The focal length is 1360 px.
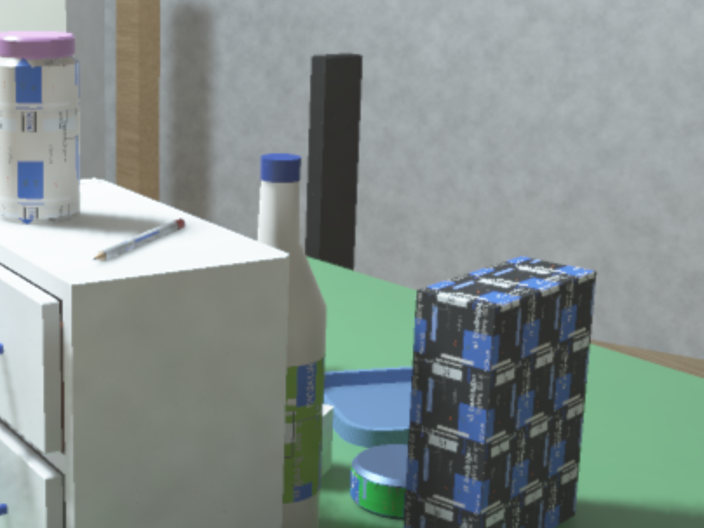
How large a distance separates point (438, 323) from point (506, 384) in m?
0.07

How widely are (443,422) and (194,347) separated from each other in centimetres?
22.3

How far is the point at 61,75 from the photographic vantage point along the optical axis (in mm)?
964

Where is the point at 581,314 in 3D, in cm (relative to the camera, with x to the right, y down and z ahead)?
(17.7, 3.9, 108.4)

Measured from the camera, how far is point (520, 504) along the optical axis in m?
1.06

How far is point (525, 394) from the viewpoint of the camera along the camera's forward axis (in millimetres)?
1036

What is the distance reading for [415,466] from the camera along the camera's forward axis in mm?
1045

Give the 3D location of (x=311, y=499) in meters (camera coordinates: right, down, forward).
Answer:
(-0.031, 0.182, 1.052)

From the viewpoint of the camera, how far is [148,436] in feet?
2.91

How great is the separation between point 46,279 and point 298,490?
287 mm

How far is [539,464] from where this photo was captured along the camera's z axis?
42.32 inches

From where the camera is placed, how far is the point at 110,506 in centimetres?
88.2

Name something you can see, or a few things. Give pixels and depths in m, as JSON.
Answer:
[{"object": "jar", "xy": [35, 128], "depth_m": 0.962}, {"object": "pen", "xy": [138, 239], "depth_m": 0.926}]

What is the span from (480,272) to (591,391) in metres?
0.42

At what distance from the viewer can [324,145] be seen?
2637 millimetres
